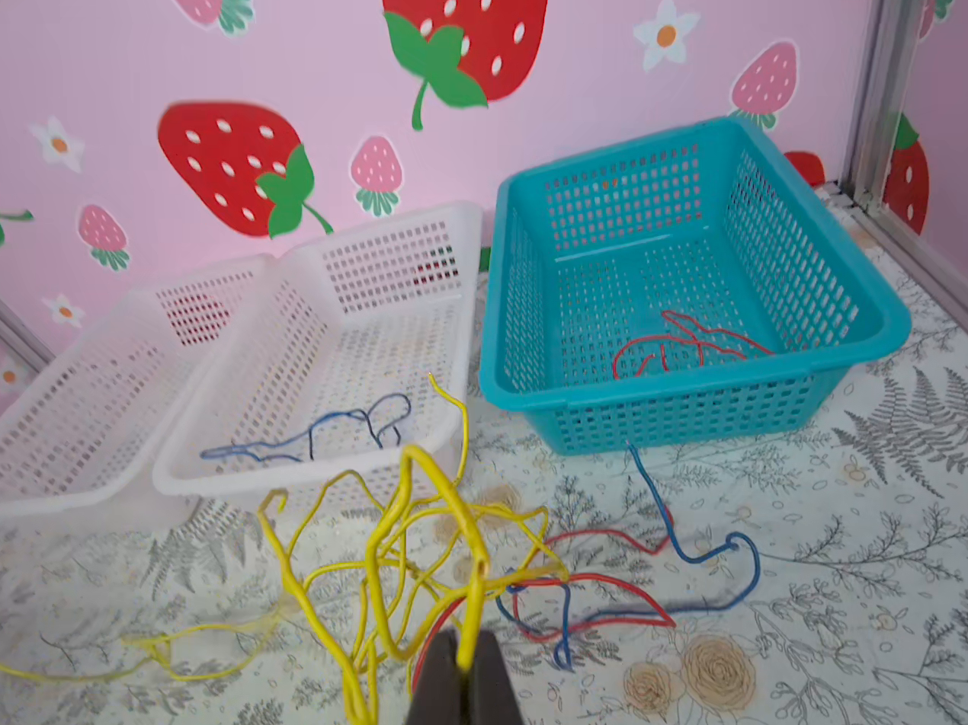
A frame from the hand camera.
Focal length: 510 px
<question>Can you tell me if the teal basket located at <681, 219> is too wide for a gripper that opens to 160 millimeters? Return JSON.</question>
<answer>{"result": true}</answer>
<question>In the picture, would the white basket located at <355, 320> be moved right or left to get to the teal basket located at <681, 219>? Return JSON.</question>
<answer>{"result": "right"}</answer>
